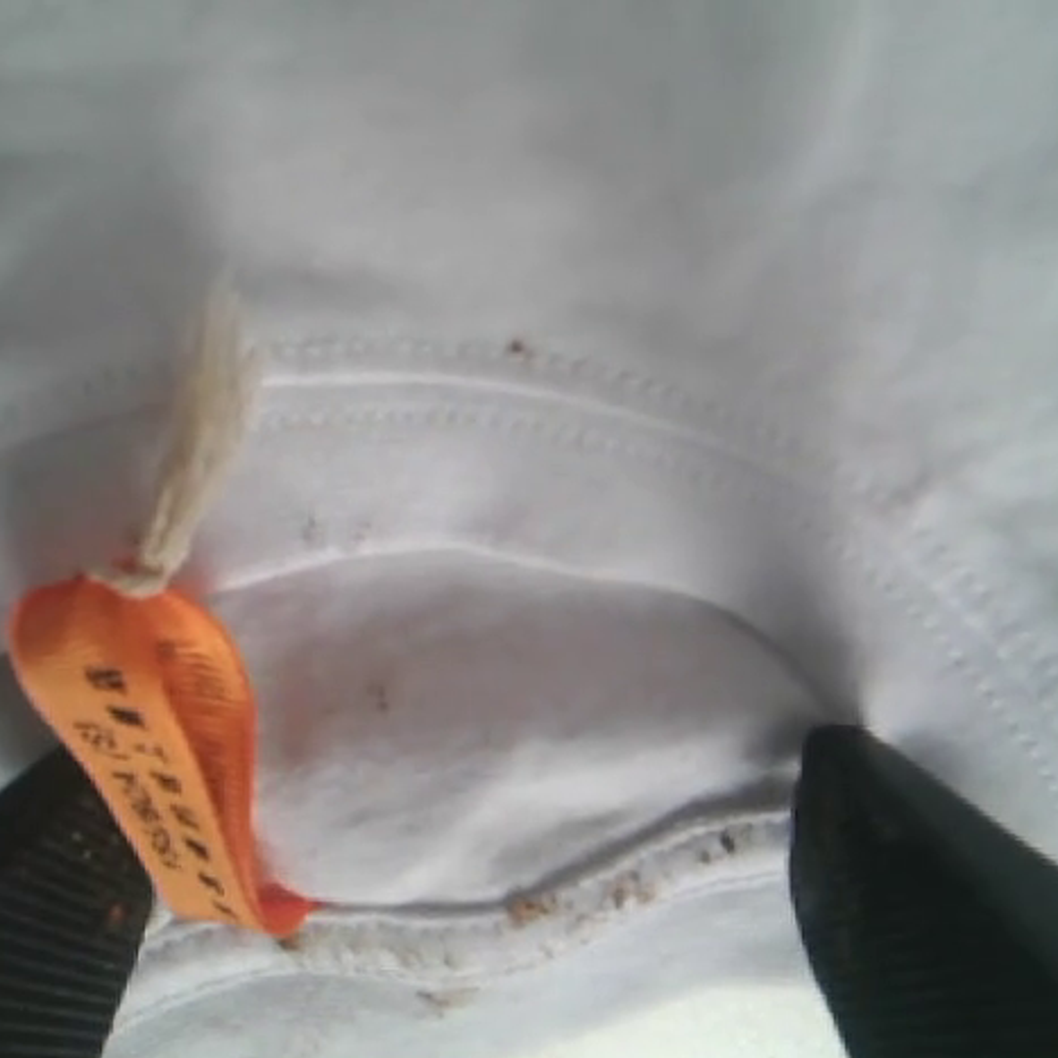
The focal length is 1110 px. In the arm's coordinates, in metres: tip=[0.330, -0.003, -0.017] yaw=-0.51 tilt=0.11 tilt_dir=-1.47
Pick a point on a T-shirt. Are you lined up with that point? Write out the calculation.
T-shirt: at (730, 397)
Where the gripper would land: (482, 809)
Gap right in the image ≈ 0.019 m
Gap up in the image ≈ 0.051 m
Image right, in the arm's axes = (cos(yaw), sin(yaw)) = (cos(-0.51), sin(-0.51)) = (0.873, -0.488)
Image up, in the arm's axes = (-sin(yaw), cos(yaw)) = (0.488, 0.873)
Move = gap right * image right + gap up * image up = 0.019 * (0.873, -0.488) + 0.051 * (0.488, 0.873) = (0.041, 0.035) m
New position = tip + move = (0.330, -0.003) + (0.041, 0.035) = (0.371, 0.032) m
Distance to move = sqrt(0.041^2 + 0.035^2) = 0.054 m
Lined up (within 0.02 m)? 0.054 >= 0.02, so no
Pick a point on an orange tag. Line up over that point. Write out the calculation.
Orange tag: at (137, 680)
Where the gripper would land: (482, 809)
Gap right in the image ≈ -0.031 m
Gap up in the image ≈ 0.029 m
Image right, in the arm's axes = (cos(yaw), sin(yaw)) = (cos(-0.51), sin(-0.51)) = (0.873, -0.488)
Image up, in the arm's axes = (-sin(yaw), cos(yaw)) = (0.488, 0.873)
Move = gap right * image right + gap up * image up = -0.031 * (0.873, -0.488) + 0.029 * (0.488, 0.873) = (-0.013, 0.040) m
New position = tip + move = (0.330, -0.003) + (-0.013, 0.040) = (0.317, 0.037) m
Distance to move = sqrt((-0.013)^2 + 0.040^2) = 0.042 m
Lined up to begin with (within 0.02 m)? 0.042 >= 0.02, so no
